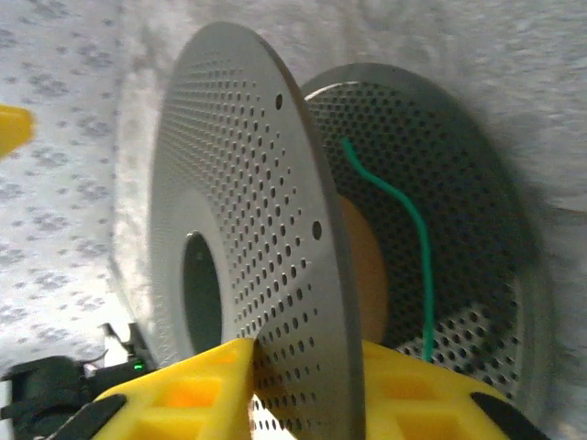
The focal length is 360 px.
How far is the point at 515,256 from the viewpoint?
111 millimetres

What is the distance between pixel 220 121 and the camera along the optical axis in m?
0.111

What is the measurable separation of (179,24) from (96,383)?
0.420m

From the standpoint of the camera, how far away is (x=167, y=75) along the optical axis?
386mm

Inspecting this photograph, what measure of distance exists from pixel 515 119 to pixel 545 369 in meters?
0.077

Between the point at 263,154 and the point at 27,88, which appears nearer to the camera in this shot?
the point at 263,154

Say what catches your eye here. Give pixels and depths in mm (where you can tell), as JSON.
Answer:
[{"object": "thin cable", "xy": [426, 247]}, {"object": "tan hub", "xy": [367, 275], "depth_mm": 148}]

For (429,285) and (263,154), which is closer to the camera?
(263,154)

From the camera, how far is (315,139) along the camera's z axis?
0.070m

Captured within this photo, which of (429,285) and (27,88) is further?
(27,88)

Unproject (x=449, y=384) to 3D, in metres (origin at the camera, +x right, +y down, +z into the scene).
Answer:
(0.029, 0.031, 0.067)

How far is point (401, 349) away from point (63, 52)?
0.677 meters

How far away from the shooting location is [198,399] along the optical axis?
72 mm

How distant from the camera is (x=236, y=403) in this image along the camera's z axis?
65 mm

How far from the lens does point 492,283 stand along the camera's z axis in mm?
117

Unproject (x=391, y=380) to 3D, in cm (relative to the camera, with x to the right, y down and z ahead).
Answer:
(1.9, 3.1, 7.0)

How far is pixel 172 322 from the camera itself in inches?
6.81

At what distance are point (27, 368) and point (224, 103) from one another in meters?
0.465
